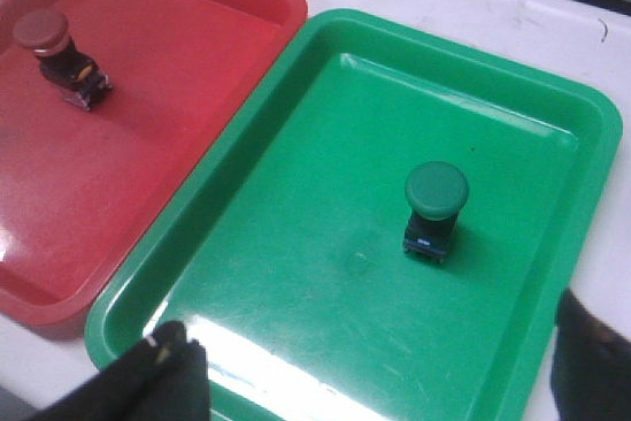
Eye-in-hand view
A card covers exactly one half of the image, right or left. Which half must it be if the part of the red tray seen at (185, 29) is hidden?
Left.
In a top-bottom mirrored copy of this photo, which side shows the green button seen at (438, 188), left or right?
Right.
